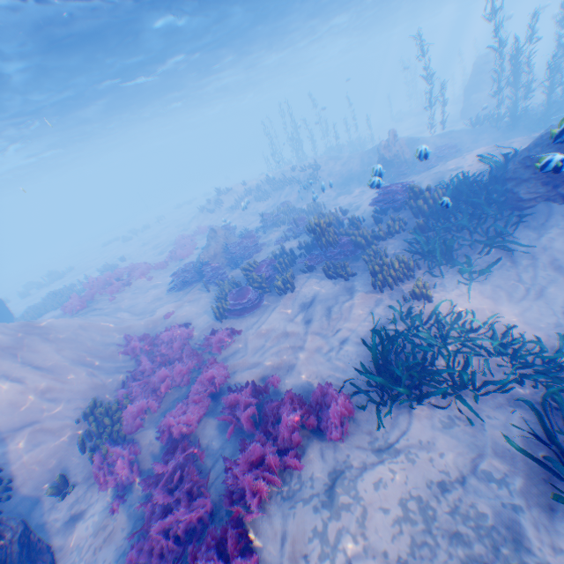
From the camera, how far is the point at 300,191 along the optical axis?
2339 centimetres

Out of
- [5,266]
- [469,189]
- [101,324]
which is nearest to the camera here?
[469,189]

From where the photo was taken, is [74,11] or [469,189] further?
[74,11]

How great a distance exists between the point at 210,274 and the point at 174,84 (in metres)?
25.2

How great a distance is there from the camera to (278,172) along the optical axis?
88.6ft

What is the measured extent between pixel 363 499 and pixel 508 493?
201cm

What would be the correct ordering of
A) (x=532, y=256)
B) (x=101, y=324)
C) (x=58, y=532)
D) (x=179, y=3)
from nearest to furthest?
(x=58, y=532), (x=532, y=256), (x=101, y=324), (x=179, y=3)

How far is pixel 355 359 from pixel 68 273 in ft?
118

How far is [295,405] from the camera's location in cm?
623

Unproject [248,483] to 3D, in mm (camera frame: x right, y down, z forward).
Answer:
(-589, 3495, 4895)

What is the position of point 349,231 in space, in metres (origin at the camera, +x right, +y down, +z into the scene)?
(2.77, -2.08, 11.59)

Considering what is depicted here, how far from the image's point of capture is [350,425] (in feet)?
19.0

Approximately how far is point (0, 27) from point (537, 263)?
20.9 m

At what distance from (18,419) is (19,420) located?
35 millimetres

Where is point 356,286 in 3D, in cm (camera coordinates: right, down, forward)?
(258, 17, 978)

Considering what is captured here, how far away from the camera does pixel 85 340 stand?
10266mm

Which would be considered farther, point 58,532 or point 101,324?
point 101,324

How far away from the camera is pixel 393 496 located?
4.31 m

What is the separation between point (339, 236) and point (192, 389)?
26.0ft

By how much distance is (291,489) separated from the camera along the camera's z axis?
4.91 metres

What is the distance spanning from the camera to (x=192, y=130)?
7850 centimetres

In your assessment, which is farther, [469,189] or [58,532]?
[469,189]

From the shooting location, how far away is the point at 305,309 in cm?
1003
